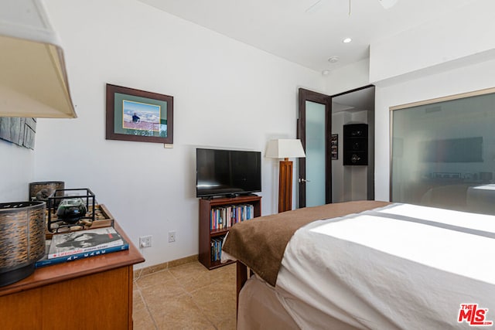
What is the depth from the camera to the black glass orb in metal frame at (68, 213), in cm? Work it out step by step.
Opposite edges: (47, 209), (95, 209)
Actual size across the line of sight ≈ 24.1 cm
Apparent size = 95 - 47 = 48 px
Focal length ≈ 230 px
Depth = focal length × actual size / apparent size = 230 × 24.1 / 48 = 115.5 cm
